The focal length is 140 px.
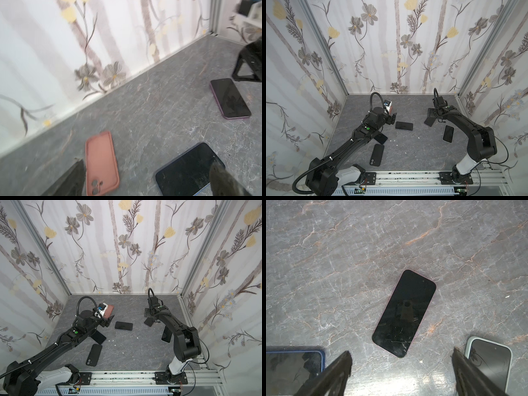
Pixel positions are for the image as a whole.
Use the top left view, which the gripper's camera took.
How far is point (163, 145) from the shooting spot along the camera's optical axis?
1.203 feet

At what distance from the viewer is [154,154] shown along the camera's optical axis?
14.17 inches

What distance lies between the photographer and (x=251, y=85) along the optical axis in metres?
0.409

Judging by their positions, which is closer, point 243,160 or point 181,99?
point 243,160

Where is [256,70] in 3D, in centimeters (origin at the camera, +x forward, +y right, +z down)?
(21.9, 21.9, -4.6)

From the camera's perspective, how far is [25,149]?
1.608 feet

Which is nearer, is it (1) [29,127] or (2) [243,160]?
(2) [243,160]

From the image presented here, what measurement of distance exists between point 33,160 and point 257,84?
717 millimetres

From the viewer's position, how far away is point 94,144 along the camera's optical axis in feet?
1.392

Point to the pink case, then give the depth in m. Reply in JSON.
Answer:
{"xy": [101, 164], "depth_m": 0.381}

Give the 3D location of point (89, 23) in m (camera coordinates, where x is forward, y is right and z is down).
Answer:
(0.455, -0.131, -0.227)

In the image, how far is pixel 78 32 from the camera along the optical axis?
1.492ft

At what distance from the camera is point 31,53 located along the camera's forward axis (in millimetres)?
429

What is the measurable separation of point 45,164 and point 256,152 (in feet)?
1.768

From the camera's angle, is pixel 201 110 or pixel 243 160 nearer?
pixel 243 160

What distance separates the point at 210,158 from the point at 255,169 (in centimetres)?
8.7

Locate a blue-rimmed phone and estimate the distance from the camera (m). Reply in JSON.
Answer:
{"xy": [187, 175], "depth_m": 0.302}

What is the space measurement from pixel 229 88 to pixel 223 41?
31.3 cm

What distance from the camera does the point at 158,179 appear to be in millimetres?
312
